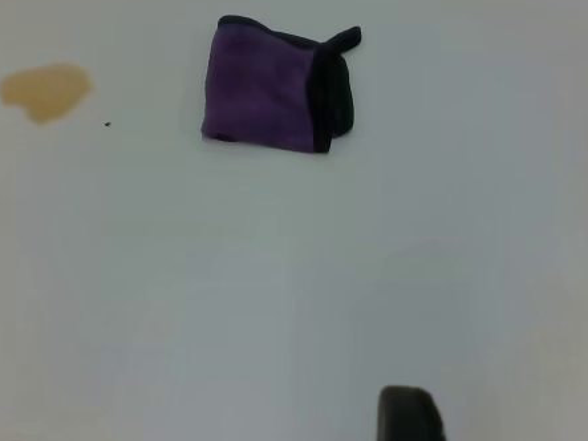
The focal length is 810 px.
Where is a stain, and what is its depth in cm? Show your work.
Location: (48, 92)
Edge pixels: (4, 104), (91, 82)
Apparent span = √((91 − 4)² + (104 − 82)²) = 90 px
Real span ≈ 6.5 cm
Distance from the camera = focal length × real span ÷ apparent span = 810 × 6.5 ÷ 90 = 58.5 cm
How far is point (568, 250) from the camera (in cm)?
54.9
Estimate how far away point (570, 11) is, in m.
0.672
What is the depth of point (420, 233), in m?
0.554
